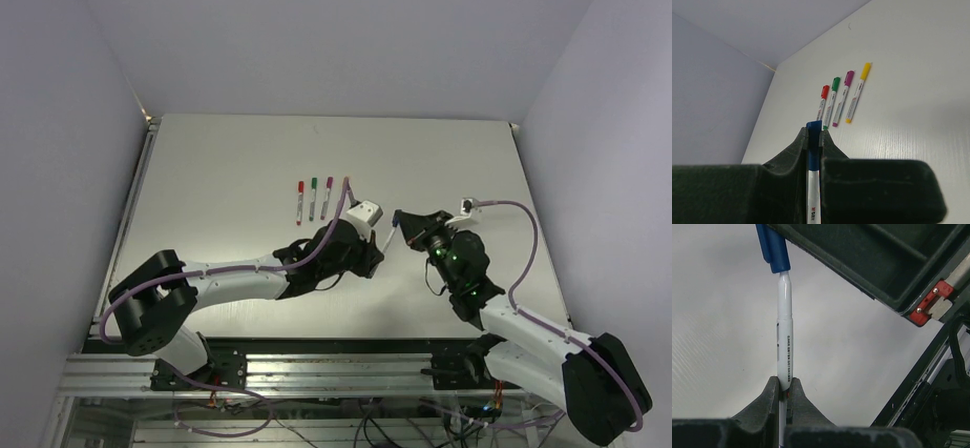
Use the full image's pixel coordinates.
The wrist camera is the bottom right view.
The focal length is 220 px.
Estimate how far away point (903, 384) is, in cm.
35.4
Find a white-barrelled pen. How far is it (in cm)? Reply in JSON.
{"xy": [784, 328], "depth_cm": 12.5}
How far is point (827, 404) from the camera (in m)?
0.29
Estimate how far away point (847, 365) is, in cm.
31.9
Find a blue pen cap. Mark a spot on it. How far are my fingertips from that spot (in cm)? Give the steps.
Where the fingertips would meet: at (797, 385), depth ≈ 14.9 cm
Blue pen cap: at (773, 246), depth ≈ 11.4 cm
Forward = object depth - fingertip depth = 11.4 - 14.9 = -3.5 cm
Right of the fingertips ≈ -1.3 cm
Down from the fingertips ≈ -7.6 cm
Straight-line distance = √(forward² + right² + down²) = √((-3.5)² + (-1.3)² + (-7.6)²) = 8.5 cm
